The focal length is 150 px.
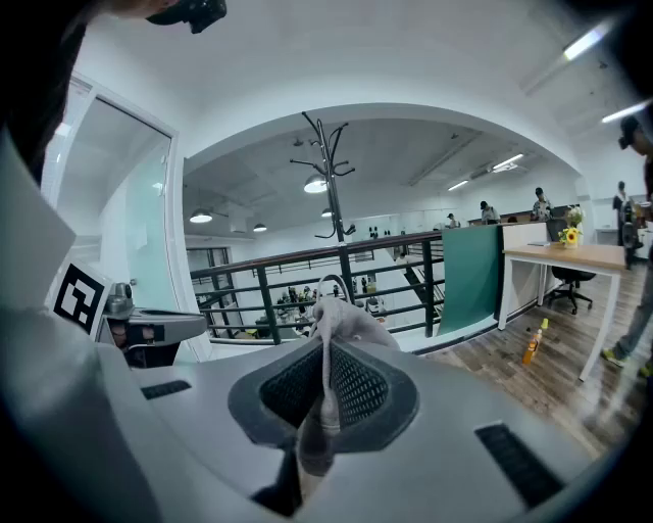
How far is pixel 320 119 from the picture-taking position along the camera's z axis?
3.590 feet

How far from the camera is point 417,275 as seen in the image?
520.2cm

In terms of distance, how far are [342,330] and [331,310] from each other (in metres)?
0.017

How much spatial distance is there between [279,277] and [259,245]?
1719 mm

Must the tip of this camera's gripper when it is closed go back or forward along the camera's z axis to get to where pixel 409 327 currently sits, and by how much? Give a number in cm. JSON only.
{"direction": "forward", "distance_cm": 105.2}

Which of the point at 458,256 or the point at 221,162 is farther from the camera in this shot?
the point at 221,162

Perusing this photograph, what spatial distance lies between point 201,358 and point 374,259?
20.971 ft

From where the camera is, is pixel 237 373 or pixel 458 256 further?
pixel 458 256

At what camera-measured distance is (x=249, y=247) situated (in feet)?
20.072

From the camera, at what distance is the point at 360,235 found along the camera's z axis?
6.590 meters

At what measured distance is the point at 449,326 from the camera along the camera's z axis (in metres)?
1.020

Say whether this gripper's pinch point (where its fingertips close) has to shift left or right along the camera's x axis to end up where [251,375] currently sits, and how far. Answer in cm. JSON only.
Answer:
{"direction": "left", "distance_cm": 2.6}

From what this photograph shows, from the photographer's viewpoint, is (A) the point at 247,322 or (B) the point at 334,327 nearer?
(B) the point at 334,327

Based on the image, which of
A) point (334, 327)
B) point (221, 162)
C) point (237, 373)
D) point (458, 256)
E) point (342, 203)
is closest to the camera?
point (237, 373)

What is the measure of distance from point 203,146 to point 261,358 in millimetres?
1918

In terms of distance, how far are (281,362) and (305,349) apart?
19 millimetres

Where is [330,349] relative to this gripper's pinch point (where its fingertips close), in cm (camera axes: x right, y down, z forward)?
(0.9, 0.7, -1.1)

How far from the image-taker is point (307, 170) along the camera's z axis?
365.4 centimetres

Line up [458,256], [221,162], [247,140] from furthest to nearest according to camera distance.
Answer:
[221,162], [247,140], [458,256]

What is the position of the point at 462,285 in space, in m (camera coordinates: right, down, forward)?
(1.056, 0.189, 0.965)

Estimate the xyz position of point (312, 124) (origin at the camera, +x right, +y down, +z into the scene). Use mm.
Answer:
(-78, -744, 672)

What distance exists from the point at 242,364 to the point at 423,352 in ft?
4.917

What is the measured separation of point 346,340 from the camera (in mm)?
94

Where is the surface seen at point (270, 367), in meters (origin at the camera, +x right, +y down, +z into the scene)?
(-0.026, 0.050, 0.062)

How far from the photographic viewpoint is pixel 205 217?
3.028 m

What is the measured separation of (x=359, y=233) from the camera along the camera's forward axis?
21.549 feet

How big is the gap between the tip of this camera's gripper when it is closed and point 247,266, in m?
1.254
